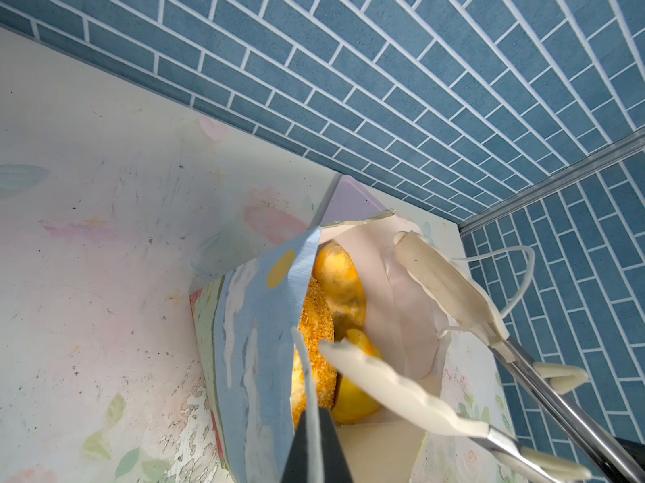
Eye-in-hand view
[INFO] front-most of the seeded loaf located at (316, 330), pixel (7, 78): The seeded loaf located at (316, 330)
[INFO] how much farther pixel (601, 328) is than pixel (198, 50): 0.223 m
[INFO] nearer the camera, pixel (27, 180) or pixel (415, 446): Pixel (415, 446)
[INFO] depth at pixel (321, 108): 0.547 m
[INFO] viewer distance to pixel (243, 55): 0.455 m
